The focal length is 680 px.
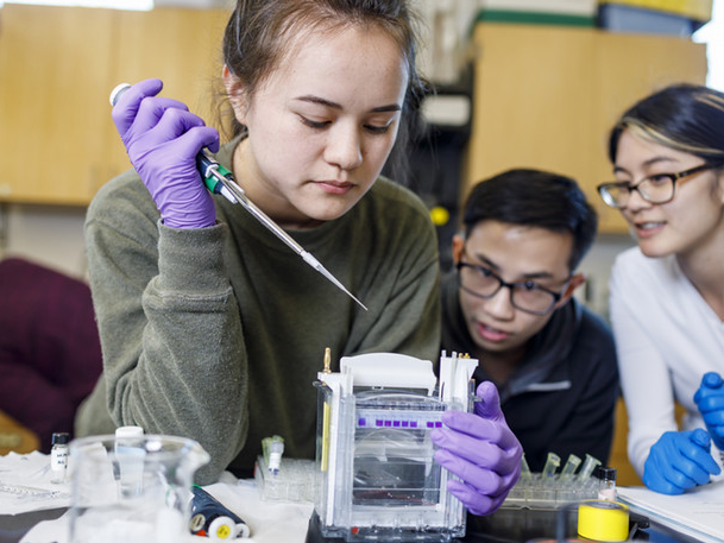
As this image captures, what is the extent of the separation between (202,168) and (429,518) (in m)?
0.53

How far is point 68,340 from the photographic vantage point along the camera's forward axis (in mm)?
2157

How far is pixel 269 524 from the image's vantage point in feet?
2.52

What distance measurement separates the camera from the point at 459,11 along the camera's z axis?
130 inches

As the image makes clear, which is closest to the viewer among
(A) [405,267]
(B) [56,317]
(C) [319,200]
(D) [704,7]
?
(C) [319,200]

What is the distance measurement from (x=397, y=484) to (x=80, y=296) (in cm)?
175

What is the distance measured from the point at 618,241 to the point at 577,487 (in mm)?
2526

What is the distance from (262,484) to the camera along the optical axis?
894 mm

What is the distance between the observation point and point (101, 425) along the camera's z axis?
4.04 feet

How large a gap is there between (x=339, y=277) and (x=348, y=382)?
15.6 inches

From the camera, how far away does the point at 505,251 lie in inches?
58.5

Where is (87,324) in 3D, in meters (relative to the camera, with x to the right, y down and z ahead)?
(-0.87, 0.17, 2.16)

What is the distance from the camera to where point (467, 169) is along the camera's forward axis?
10.1 ft

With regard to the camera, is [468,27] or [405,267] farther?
[468,27]

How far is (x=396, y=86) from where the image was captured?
91 cm

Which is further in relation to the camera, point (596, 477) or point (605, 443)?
point (605, 443)

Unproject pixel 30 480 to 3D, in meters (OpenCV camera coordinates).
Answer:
(-0.42, 0.27, 0.87)

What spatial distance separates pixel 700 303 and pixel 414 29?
904 mm

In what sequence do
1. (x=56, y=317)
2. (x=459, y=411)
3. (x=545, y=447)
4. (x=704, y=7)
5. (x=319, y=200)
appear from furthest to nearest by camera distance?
(x=704, y=7) → (x=56, y=317) → (x=545, y=447) → (x=319, y=200) → (x=459, y=411)

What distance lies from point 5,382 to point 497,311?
151cm

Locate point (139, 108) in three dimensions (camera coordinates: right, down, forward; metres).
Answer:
(-0.31, -0.22, 0.94)

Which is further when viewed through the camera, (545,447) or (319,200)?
(545,447)

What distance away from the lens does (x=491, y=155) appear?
3013mm
